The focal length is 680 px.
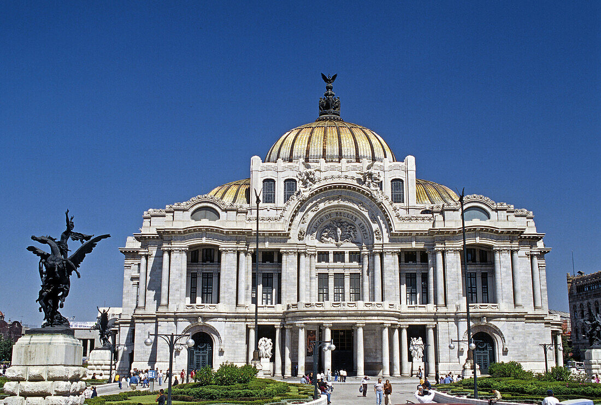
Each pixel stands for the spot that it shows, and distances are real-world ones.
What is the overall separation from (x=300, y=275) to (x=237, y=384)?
2895 centimetres

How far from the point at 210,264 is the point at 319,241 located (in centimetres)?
1296

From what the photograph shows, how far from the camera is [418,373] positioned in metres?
70.0

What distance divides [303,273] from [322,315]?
8.29 m

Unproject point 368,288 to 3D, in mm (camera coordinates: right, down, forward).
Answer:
(7739, 9760, 76875)

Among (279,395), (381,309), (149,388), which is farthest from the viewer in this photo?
(381,309)

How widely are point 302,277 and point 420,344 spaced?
14.8 meters

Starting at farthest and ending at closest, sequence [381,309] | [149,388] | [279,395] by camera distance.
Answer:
[381,309] > [149,388] > [279,395]

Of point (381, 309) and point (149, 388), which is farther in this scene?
point (381, 309)

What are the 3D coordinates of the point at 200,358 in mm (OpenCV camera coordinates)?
(-10681, 16680, 72375)

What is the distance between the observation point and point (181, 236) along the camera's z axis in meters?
74.8

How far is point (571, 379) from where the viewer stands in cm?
5291

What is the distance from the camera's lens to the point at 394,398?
49219mm

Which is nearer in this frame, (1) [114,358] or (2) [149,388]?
(2) [149,388]

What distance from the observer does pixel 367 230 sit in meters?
77.9

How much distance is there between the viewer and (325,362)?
65.8 metres

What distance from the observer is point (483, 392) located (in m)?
49.0

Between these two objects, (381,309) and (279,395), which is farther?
(381,309)

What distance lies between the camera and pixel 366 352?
240ft

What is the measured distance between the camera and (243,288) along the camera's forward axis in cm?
7438

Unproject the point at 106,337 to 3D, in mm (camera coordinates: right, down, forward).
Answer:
(-21129, 14680, 73500)

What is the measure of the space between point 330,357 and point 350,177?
21200 mm

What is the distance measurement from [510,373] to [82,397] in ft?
141
